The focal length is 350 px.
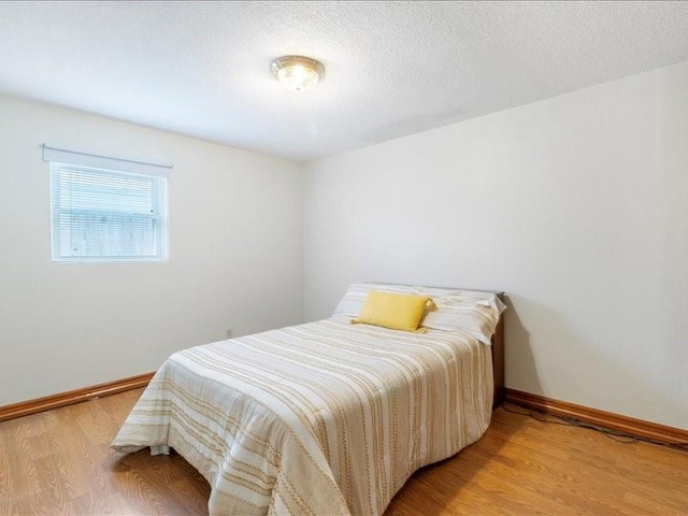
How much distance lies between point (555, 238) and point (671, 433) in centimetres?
130

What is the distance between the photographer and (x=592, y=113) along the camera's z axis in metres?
2.28

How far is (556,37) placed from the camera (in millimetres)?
1718

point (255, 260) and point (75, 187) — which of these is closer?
point (75, 187)

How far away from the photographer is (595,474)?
179 cm

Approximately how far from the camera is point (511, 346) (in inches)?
105

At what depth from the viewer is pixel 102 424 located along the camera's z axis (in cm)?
235

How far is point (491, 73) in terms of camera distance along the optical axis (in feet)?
6.83

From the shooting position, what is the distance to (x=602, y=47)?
5.96 feet

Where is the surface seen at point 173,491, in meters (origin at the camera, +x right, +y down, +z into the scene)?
(-0.81, 1.11, 1.68)

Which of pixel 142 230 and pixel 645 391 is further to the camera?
pixel 142 230

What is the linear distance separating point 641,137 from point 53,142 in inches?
155

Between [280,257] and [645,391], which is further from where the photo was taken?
[280,257]

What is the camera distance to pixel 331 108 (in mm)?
2566

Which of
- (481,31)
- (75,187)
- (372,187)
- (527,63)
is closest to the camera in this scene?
(481,31)

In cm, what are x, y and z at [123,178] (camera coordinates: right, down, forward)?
(-184, -66, 295)

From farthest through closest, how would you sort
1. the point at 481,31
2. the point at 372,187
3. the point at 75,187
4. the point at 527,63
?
the point at 372,187 > the point at 75,187 > the point at 527,63 > the point at 481,31

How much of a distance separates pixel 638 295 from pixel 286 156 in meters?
3.32

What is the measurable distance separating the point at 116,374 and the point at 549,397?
11.0ft

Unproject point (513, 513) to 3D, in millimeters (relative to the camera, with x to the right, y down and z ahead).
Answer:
(737, 1112, 1537)

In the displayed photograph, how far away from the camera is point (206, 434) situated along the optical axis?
5.32 ft

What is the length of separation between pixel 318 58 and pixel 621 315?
2378 mm

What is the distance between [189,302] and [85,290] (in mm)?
817
